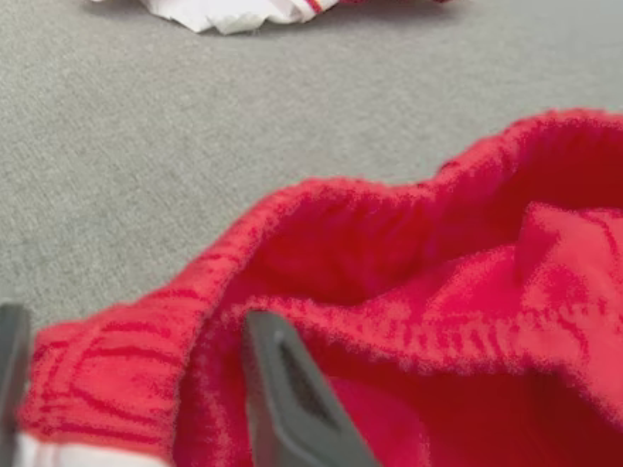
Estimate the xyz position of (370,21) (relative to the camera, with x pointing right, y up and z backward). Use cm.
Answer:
(2.5, 9.6, -33.8)

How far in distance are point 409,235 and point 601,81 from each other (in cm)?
20.6

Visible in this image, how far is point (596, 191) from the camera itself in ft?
0.548

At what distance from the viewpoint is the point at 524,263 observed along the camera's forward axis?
154 mm

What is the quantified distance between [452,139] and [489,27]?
0.357ft

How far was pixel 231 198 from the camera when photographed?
0.731ft

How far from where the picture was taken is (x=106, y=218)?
20.9 cm

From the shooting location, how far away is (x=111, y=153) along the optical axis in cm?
23.3

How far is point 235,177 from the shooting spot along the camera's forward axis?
0.231 m

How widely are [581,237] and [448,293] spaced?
2.8 cm

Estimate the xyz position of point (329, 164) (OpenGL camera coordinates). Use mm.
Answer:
(5, 23, -244)

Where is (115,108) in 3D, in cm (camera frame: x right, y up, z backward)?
(-7.3, 4.8, -25.5)

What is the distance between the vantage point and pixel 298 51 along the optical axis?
0.997 feet

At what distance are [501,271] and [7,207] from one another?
0.146 metres

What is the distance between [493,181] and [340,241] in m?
0.037

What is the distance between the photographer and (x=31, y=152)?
230 millimetres

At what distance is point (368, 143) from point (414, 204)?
107mm

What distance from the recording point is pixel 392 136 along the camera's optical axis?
0.261 m
